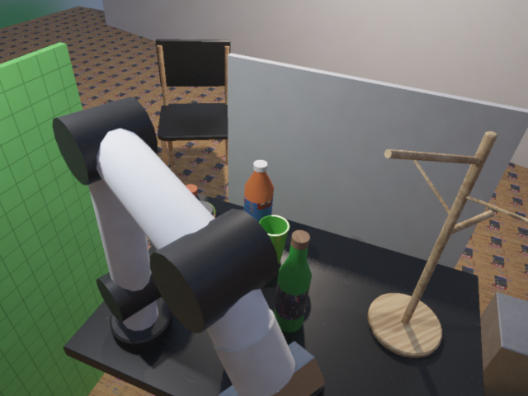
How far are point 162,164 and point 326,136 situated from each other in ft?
2.41

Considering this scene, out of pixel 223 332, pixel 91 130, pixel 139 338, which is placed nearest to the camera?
pixel 223 332

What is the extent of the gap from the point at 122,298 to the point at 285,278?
0.891 feet

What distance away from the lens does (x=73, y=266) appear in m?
1.24

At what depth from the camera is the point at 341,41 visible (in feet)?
11.14

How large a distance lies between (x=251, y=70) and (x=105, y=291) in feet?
2.26

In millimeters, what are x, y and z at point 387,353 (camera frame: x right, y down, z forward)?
(234, 295, 754)

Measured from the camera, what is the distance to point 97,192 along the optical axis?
515 mm

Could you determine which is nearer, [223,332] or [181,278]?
[181,278]

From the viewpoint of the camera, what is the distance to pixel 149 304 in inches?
27.11

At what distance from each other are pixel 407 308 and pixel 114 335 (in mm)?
552

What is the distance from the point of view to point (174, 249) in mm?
349

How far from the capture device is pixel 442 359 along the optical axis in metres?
0.75

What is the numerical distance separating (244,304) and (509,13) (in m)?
3.06

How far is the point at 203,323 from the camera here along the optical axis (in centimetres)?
34.2

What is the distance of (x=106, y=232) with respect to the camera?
56.4cm

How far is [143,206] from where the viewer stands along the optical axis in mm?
404

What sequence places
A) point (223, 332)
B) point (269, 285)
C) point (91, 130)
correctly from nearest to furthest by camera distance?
point (223, 332) < point (91, 130) < point (269, 285)

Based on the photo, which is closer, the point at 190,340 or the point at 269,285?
the point at 190,340

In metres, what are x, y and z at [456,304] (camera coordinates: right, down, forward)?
(0.413, 0.229, 0.852)

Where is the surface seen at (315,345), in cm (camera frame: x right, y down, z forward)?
(9.8, 28.1, 75.9)

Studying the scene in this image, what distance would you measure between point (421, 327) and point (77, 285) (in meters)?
1.04

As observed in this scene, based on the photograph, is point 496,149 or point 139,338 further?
point 496,149
